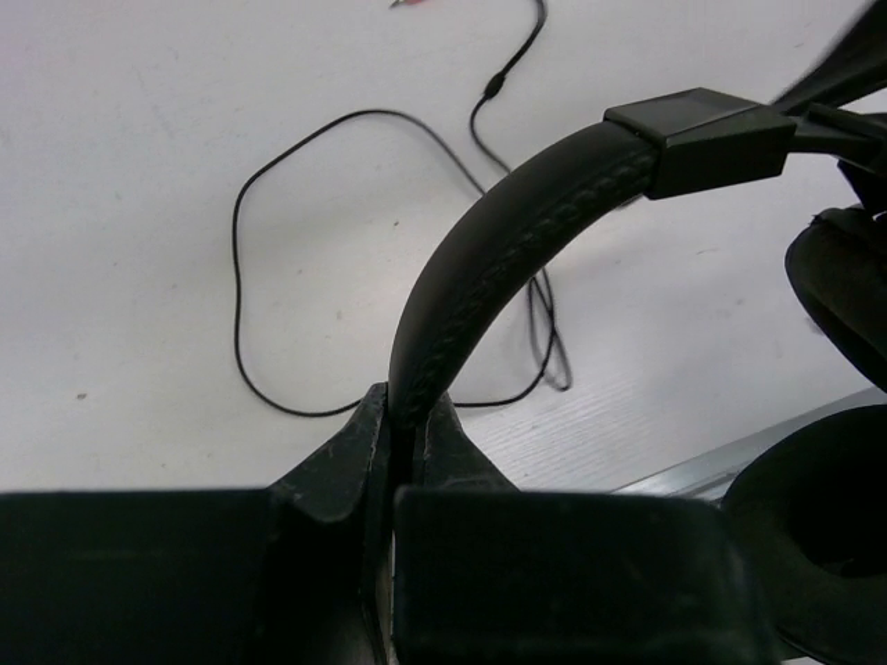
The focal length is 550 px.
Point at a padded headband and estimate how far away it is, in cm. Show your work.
Location: (513, 232)
Opposite edges: (390, 373), (625, 129)
Size in pixels = sqrt((625 - 390)^2 + (373 - 129)^2) = 339 px
Real size ≈ 6.5 cm
Depth = focal length * real size / size in pixels = 550 * 6.5 / 339 = 10.5 cm
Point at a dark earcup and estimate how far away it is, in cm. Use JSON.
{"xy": [805, 509], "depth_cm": 15.8}
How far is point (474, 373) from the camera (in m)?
0.427
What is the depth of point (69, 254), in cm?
40.6
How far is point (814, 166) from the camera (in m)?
0.461
